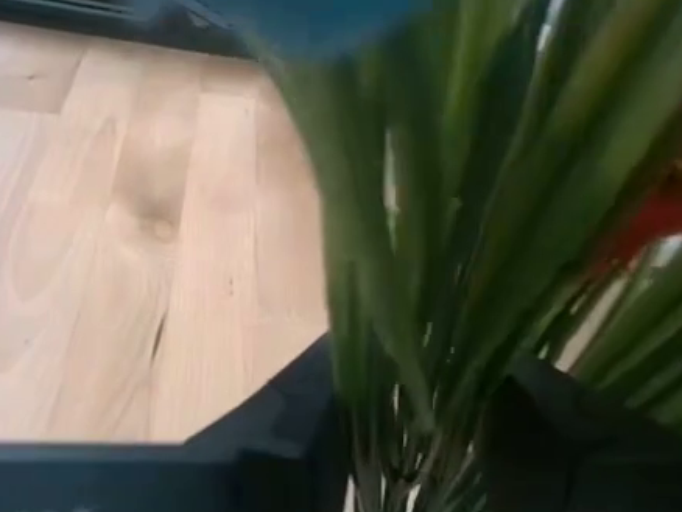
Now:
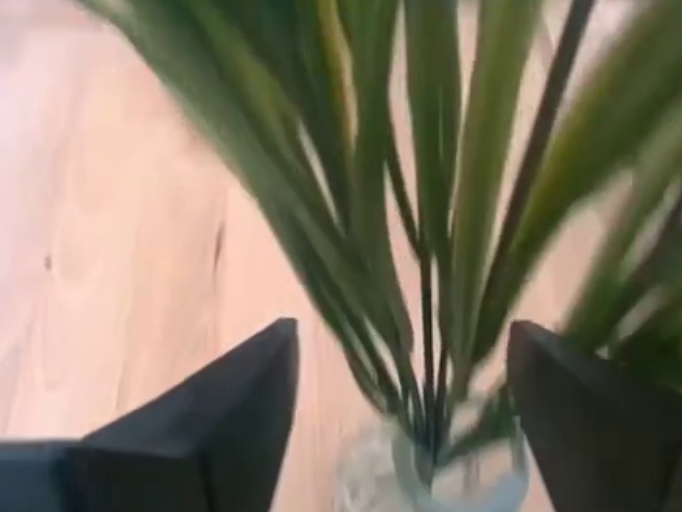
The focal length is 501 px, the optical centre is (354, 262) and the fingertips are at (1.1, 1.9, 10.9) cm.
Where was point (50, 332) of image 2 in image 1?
out of view
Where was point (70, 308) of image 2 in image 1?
out of view
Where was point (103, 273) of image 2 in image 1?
[31, 363]
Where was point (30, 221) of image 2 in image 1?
out of view
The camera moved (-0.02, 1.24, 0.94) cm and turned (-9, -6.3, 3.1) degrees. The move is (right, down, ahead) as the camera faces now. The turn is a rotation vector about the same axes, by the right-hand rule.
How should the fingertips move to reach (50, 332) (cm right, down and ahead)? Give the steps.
Same point in image 1: out of view, so can't triangulate
Depth by eye ≈ 24.3 cm
Right of the camera ≈ -14.9 cm
Down from the camera ≈ 3.4 cm
Offset = (right, down, depth) − fingertips = (-14.9, 3.4, 24.3) − (1.1, 1.9, 10.9) = (-16.0, 1.5, 13.4) cm
Between the fingers? no
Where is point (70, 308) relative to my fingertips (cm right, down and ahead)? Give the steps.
Same point in image 1: out of view, so can't triangulate
Depth by eye ≈ 24.9 cm
Right of the camera = (x − centre x) × depth / focal length = (70 − 354) × 24.9 / 501 = -14.1 cm
Down from the camera = (y − centre y) × depth / focal length = (308 − 262) × 24.9 / 501 = 2.3 cm
Offset = (right, down, depth) − fingertips = (-14.1, 2.3, 24.9) − (1.1, 1.9, 10.9) = (-15.2, 0.4, 14.0) cm
Between the fingers? no
